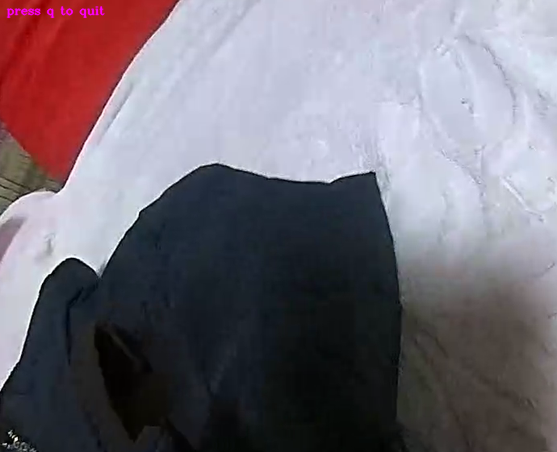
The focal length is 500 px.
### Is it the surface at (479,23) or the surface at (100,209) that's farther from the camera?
The surface at (100,209)

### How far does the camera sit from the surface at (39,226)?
Around 54.6 cm

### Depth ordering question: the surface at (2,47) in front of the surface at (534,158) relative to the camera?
No

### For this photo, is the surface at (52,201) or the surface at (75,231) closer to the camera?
The surface at (75,231)

